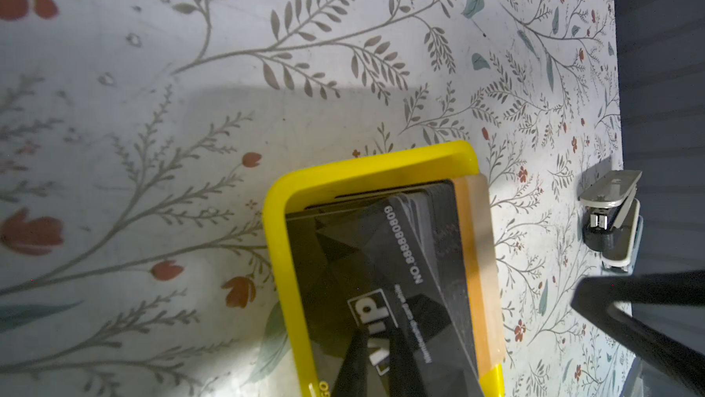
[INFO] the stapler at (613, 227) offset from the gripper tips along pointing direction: 191mm
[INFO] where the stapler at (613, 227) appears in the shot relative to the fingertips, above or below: above
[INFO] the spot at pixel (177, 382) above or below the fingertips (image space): below
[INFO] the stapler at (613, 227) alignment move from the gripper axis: right 273mm and down 80mm
